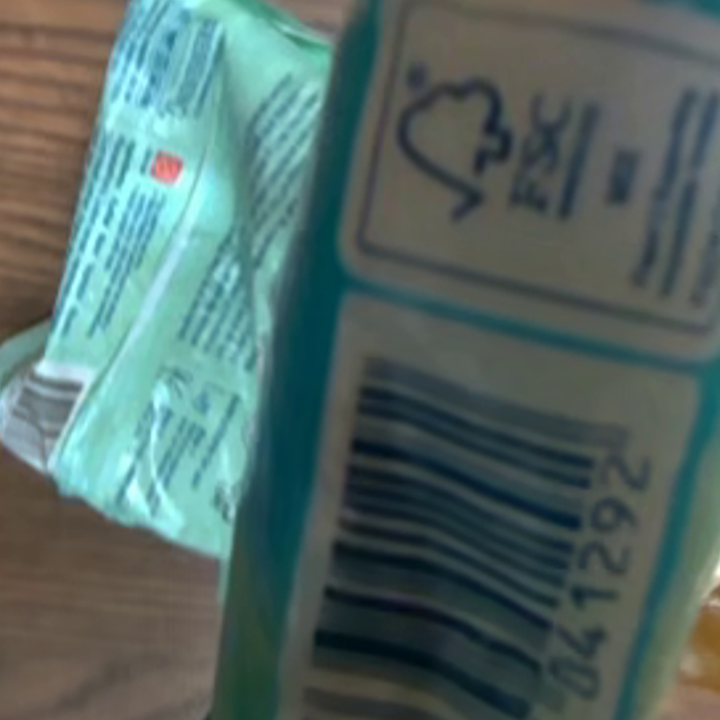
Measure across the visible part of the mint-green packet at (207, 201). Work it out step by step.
True span ~ 10.7 cm
Edge pixels: (79, 495), (289, 16)
Span in pixels = sqrt((289 - 79)**2 + (495 - 16)**2) = 523 px
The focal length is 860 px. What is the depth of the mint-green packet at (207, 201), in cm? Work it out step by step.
Distance = focal length * true span / span in pixels = 860 * 10.7 / 523 = 17.6 cm
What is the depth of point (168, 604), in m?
0.216
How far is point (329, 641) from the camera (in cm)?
6.1
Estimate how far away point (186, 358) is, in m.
0.175
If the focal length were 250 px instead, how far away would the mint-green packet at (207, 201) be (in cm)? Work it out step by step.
Distance = focal length * true span / span in pixels = 250 * 10.7 / 523 = 5.1 cm
